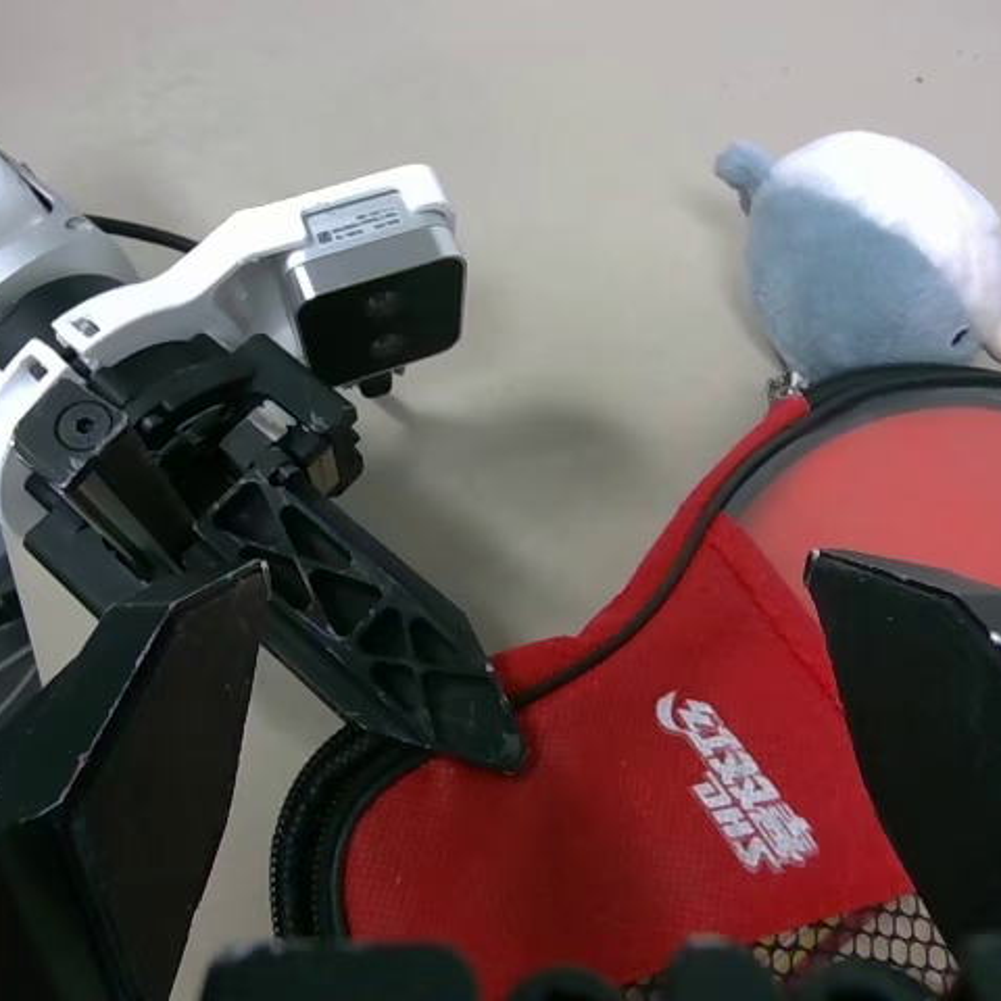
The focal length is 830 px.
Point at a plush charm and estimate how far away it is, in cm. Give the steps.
Location: (881, 259)
Edges: (863, 133), (887, 363)
Apparent size = √((887 − 863)² + (363 − 133)²) = 231 px
Physical size ≈ 6.2 cm
Distance from the camera = focal length × physical size ÷ apparent size = 830 × 6.2 ÷ 231 = 22.3 cm
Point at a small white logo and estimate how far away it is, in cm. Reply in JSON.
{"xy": [766, 833], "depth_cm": 15.3}
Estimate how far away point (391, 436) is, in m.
0.242
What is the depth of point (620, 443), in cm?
24.0
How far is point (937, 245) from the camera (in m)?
0.200
